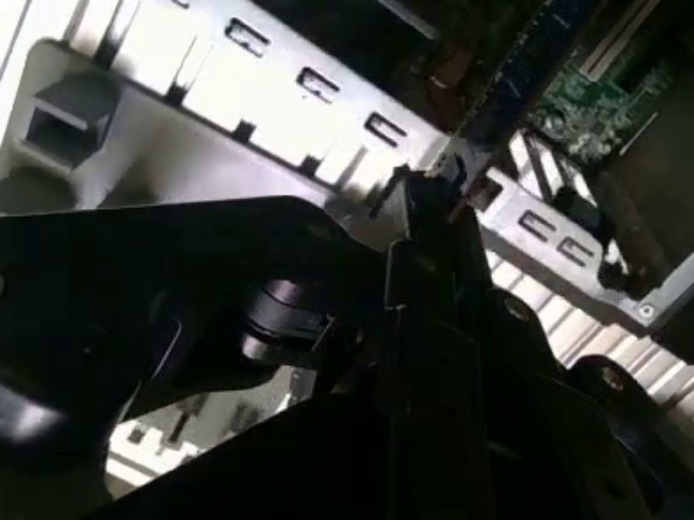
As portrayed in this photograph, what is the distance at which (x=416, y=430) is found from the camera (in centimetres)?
7.6

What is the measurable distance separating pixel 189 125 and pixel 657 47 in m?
0.240

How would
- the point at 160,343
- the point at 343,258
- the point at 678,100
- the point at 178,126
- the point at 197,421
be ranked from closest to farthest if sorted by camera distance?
the point at 160,343 < the point at 343,258 < the point at 678,100 < the point at 178,126 < the point at 197,421

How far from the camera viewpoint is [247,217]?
10.6 cm

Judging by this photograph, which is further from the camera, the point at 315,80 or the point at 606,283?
the point at 606,283

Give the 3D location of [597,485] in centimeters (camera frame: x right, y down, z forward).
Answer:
(2.8, 2.6, 7.7)

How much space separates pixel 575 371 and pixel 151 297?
0.067 m

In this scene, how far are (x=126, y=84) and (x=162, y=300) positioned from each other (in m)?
0.314

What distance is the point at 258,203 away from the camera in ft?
0.364

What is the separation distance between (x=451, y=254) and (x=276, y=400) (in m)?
0.345

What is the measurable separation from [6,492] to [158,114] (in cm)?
33.2

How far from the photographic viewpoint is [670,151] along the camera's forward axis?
1.012 feet

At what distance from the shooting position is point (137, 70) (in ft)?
1.217

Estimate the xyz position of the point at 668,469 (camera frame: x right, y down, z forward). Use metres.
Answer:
(0.046, 0.030, 0.097)

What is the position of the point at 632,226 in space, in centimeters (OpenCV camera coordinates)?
(12.5, -1.5, 29.8)

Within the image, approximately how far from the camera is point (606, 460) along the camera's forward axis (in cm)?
8.3

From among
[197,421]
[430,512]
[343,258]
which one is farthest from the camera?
[197,421]

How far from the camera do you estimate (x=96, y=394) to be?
0.069 metres

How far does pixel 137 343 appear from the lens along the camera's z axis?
0.250 feet

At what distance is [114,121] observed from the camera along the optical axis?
1.248 feet

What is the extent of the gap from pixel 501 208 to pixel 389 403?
0.134 metres

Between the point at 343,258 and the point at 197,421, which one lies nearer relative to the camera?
the point at 343,258
